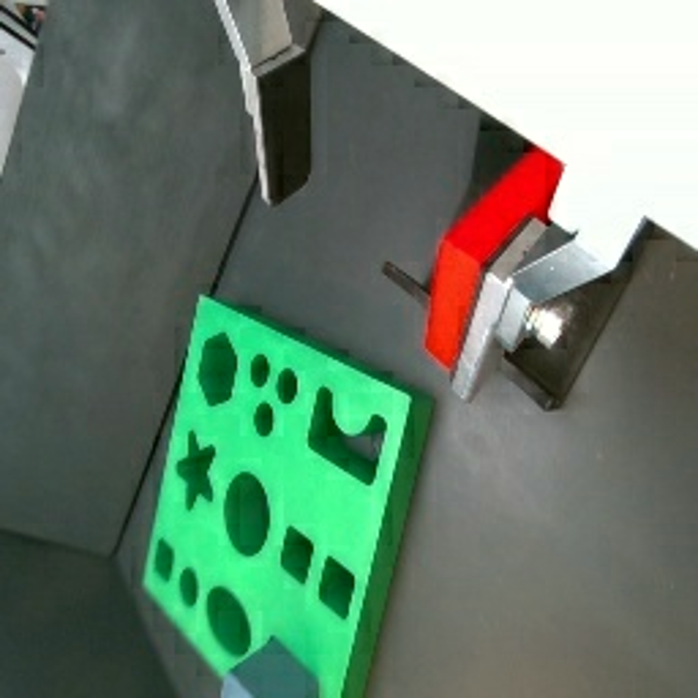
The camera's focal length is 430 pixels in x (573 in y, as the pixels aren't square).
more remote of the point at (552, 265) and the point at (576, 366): the point at (576, 366)
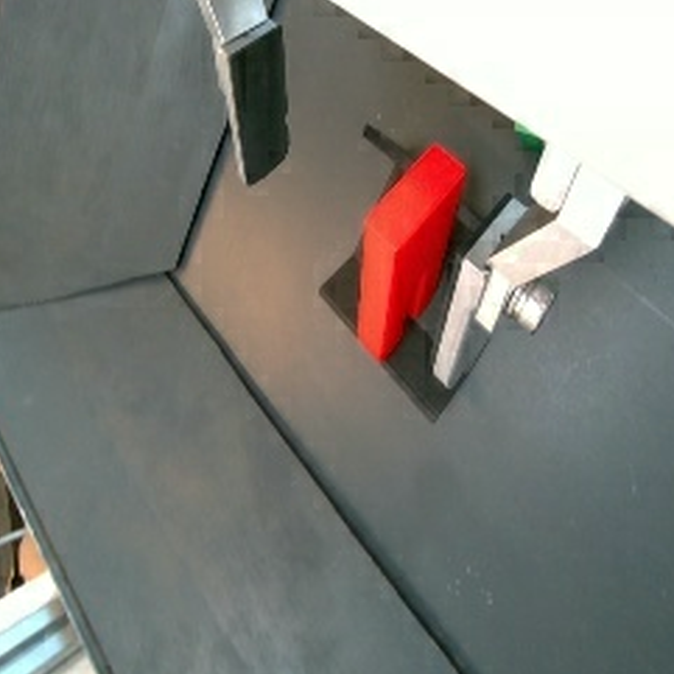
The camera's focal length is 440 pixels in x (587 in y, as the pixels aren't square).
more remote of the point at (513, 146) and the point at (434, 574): the point at (434, 574)
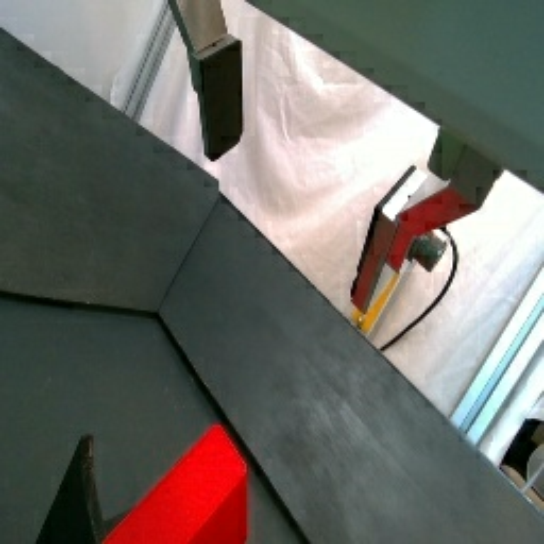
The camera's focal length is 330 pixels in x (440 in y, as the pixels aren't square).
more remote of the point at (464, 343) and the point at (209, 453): the point at (464, 343)
